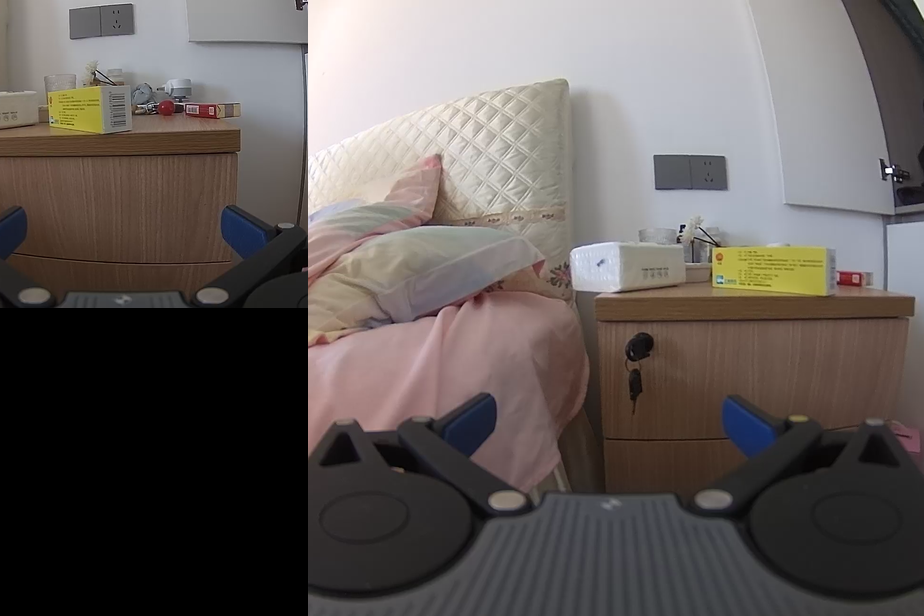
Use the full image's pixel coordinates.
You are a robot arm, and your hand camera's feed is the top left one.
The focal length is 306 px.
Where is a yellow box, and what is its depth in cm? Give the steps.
Location: (78, 110)
Edge pixels: (89, 87), (90, 132)
Size in pixels = √((90 − 89)² + (132 − 87)²) = 45 px
Real size ≈ 5.1 cm
Depth = focal length × real size ÷ size in pixels = 306 × 5.1 ÷ 45 = 34.7 cm
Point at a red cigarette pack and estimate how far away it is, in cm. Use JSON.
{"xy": [212, 110], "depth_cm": 44.3}
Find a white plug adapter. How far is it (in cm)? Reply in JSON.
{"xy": [179, 87], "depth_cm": 69.4}
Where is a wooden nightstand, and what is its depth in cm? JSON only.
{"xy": [128, 206], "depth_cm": 34.8}
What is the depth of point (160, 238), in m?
0.348
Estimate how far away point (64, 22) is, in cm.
76.6
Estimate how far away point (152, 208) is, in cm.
34.4
